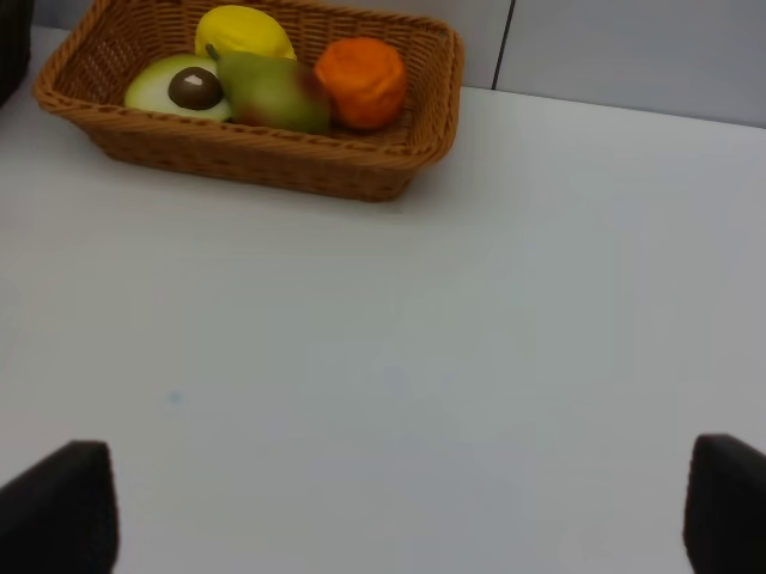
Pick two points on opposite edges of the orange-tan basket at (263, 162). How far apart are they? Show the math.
True size: about 29.7 cm
Edge pixels: (50, 57), (458, 118)
Size in pixels = sqrt((458 - 50)^2 + (118 - 57)^2) = 413 px
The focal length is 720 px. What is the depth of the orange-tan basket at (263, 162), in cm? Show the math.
Distance from the camera = focal length * true size / size in pixels = 720 * 29.7 / 413 = 51.8 cm
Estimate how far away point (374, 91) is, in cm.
54.8
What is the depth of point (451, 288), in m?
0.50
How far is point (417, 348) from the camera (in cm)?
46.3
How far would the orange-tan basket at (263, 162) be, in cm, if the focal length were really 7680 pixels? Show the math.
Distance from the camera = focal length * true size / size in pixels = 7680 * 29.7 / 413 = 552.3 cm
